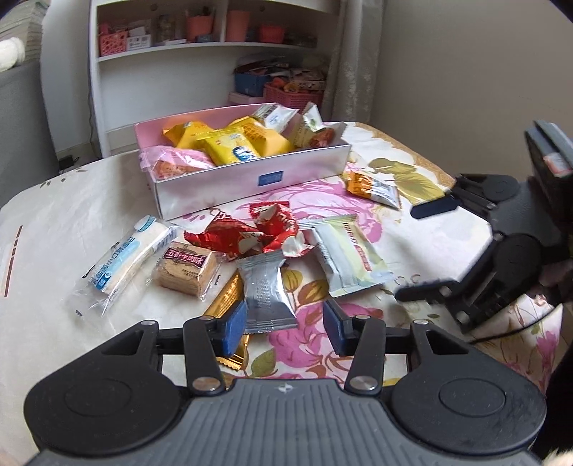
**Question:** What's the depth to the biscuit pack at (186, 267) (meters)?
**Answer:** About 0.190 m from the camera.

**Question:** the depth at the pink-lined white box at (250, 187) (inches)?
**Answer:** Estimated at 11.1 in.

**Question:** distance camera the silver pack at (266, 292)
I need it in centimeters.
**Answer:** It's 17.0 cm away.

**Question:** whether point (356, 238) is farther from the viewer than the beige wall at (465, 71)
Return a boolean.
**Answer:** false

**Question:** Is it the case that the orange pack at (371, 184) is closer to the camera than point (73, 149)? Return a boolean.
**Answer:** true

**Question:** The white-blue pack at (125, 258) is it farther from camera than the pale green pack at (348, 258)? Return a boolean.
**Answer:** false

